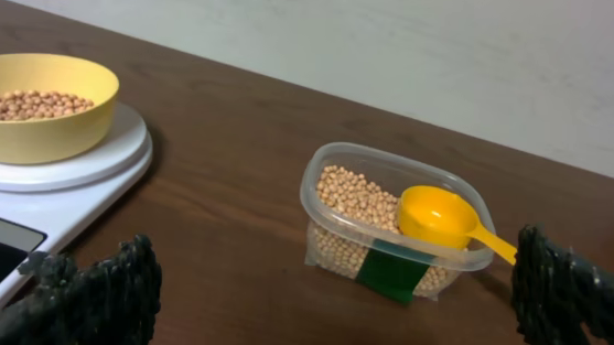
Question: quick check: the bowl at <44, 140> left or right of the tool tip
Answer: Left

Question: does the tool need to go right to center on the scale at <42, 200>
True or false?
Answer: False

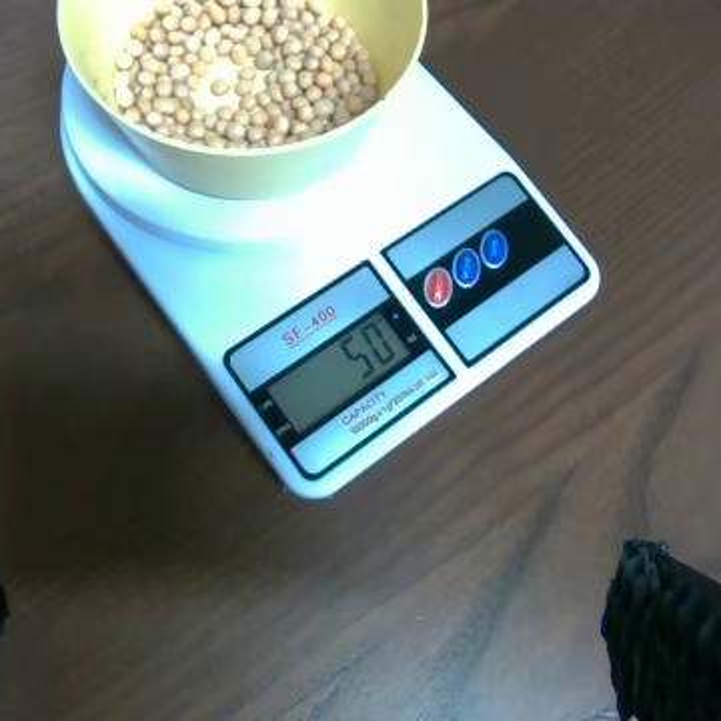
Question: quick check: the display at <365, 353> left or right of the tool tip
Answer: Right

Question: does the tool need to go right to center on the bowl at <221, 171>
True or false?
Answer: False

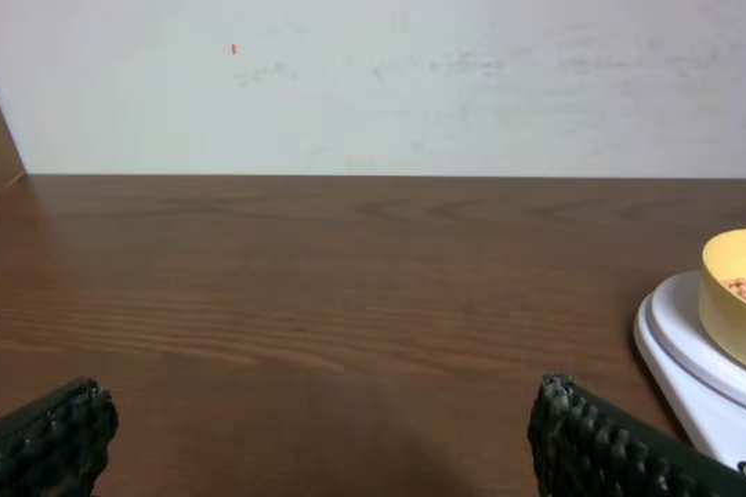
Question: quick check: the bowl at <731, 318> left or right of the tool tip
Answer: Right

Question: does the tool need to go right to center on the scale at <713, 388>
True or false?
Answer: True

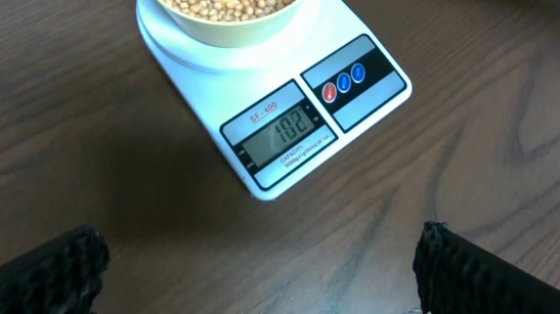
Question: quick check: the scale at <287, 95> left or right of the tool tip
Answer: Right

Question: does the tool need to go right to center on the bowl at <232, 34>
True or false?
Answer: False

